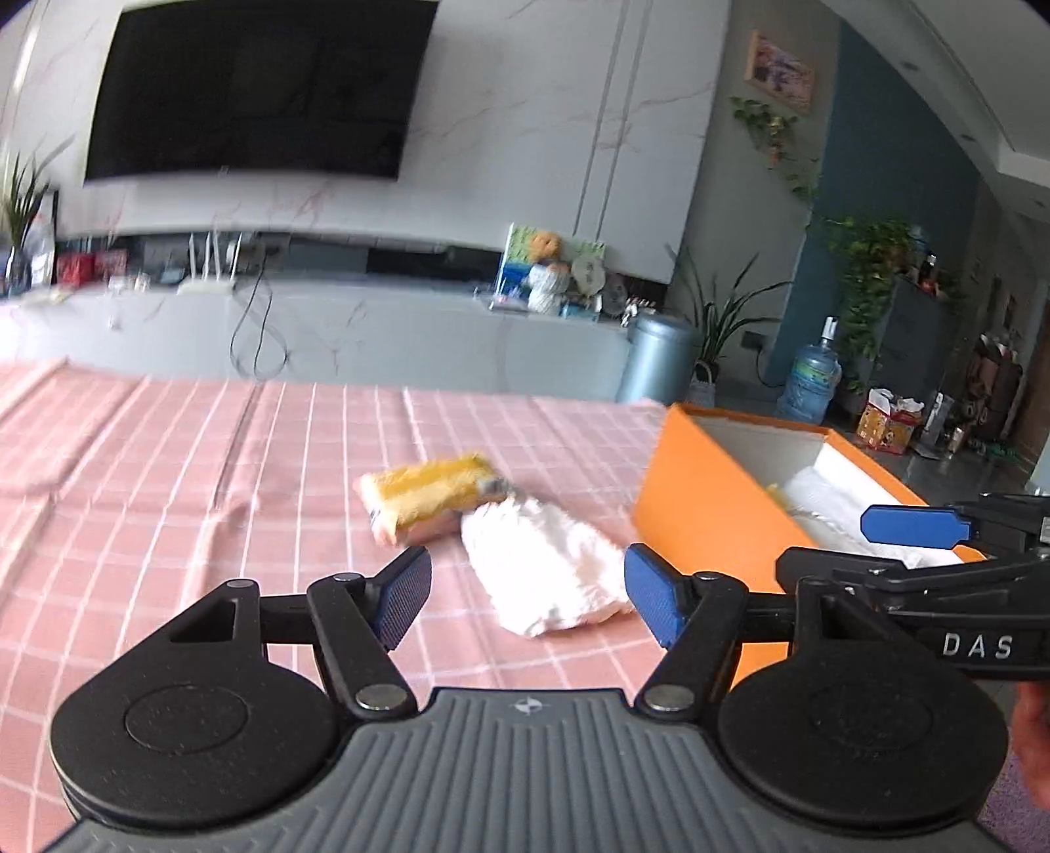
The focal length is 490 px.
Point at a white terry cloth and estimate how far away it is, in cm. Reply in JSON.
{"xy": [548, 573], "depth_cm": 31.5}
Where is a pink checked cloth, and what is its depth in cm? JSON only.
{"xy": [140, 493], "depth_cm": 30.7}
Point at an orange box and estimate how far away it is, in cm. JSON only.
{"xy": [705, 510], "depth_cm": 32.6}
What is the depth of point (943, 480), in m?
2.058
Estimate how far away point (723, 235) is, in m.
1.950
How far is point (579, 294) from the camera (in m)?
1.766
